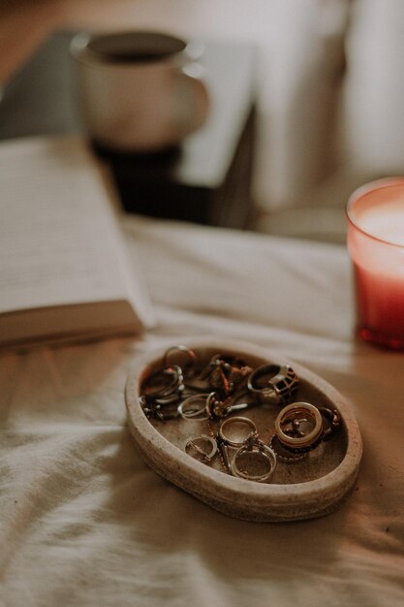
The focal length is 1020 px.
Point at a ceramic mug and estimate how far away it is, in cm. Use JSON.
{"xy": [139, 88], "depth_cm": 70.9}
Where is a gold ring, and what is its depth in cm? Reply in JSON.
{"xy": [299, 426], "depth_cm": 50.6}
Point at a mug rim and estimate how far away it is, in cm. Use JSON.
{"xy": [119, 58], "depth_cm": 78.2}
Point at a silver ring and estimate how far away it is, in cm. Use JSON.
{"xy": [273, 383], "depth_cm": 51.8}
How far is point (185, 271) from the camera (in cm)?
64.9
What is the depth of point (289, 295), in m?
0.625
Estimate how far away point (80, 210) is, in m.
0.671
